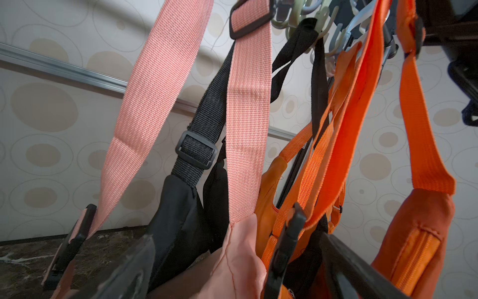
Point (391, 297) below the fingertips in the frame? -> yes
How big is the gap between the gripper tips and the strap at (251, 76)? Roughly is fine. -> 12 cm
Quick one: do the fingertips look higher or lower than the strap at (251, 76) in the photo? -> lower
